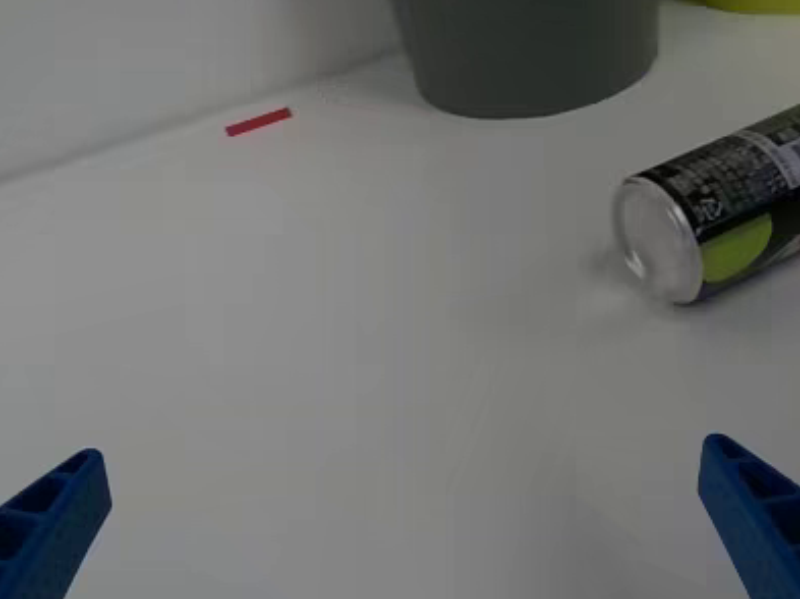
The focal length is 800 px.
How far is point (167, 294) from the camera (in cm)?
39.2
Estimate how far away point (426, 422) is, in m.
0.288
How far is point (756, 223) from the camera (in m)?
0.290
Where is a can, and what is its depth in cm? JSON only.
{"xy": [729, 208], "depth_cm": 28.7}
